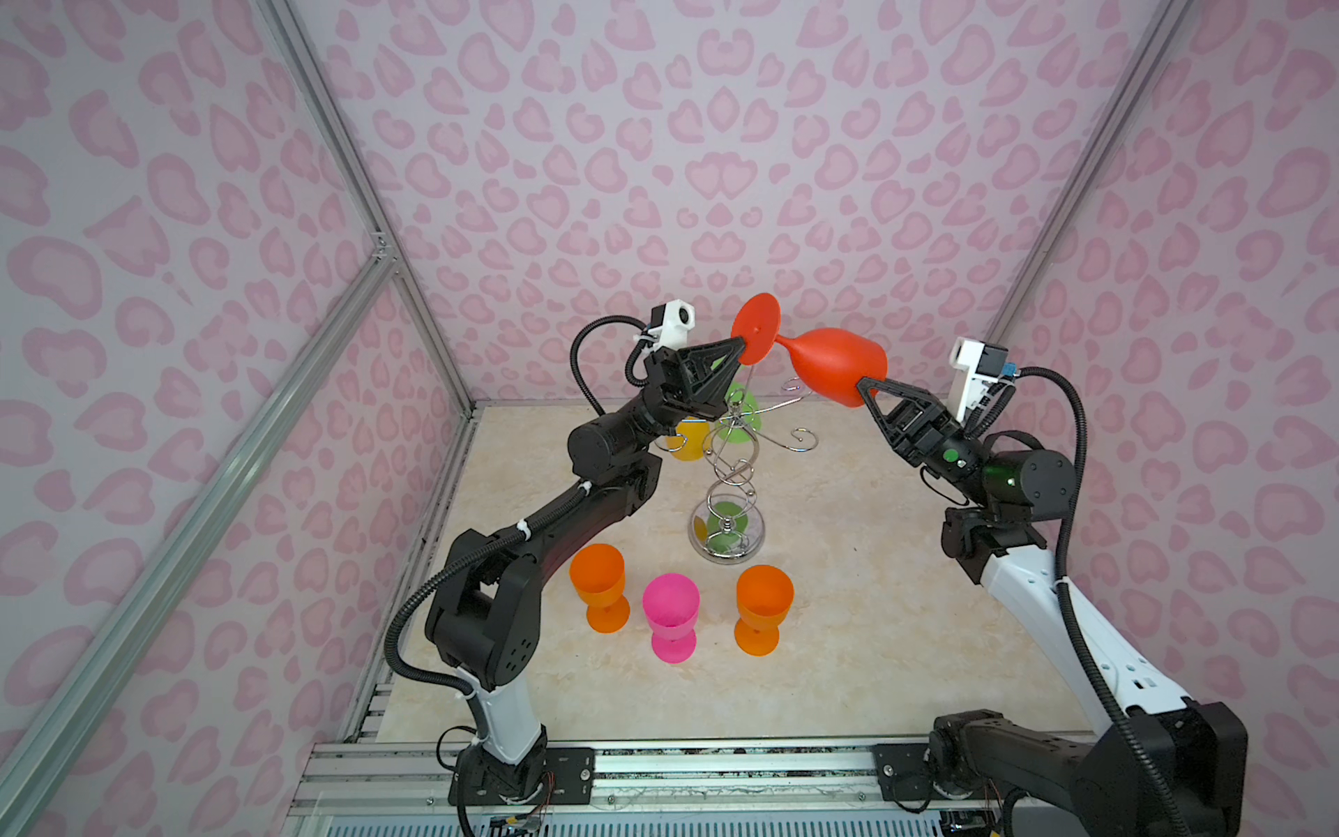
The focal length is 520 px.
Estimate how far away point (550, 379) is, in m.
1.21
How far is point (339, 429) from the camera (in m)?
0.86
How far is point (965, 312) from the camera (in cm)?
108.7
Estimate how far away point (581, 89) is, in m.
0.79
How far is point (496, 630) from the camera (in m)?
0.47
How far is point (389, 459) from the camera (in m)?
0.98
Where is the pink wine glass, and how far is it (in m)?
(673, 619), 0.730 m
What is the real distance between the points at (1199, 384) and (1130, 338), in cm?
13.4
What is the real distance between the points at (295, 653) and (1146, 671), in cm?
99.7
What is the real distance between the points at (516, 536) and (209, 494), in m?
0.38
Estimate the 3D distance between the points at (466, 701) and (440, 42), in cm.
86.8
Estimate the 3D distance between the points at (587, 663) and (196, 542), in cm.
53.2
